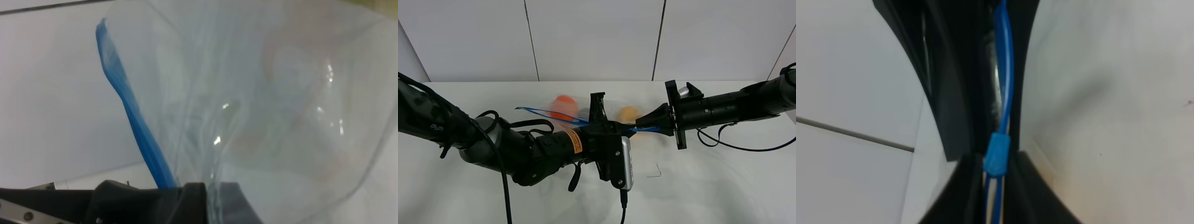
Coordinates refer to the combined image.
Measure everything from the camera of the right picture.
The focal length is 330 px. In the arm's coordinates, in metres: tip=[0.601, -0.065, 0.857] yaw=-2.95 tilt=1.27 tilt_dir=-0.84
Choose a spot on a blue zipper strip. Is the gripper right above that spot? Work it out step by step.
Blue zipper strip: pixel (1001, 66)
Spot straight below the gripper: (1170, 213)
Gap right in the image ≈ 0.026 m (measured in the arm's xy plane; from this camera angle, the point appears left of the landing spot)
Gap up in the image ≈ 0.027 m
Image right, in the arm's axes = (cos(yaw), sin(yaw)) = (cos(-2.95), sin(-2.95)) = (-0.982, -0.190)
Image up, in the arm's axes = (-sin(yaw), cos(yaw)) = (0.190, -0.982)
Move = gap right × image right + gap up × image up = 0.026 × (-0.982, -0.190) + 0.027 × (0.190, -0.982) = (-0.020, -0.031) m
New position = tip + move = (0.601, -0.065) + (-0.020, -0.031) = (0.581, -0.096) m
Length of the move = √((-0.020)² + (-0.031)²) = 0.037 m
Lined up (within 0.02 m)? 0.037 ≥ 0.02, so no
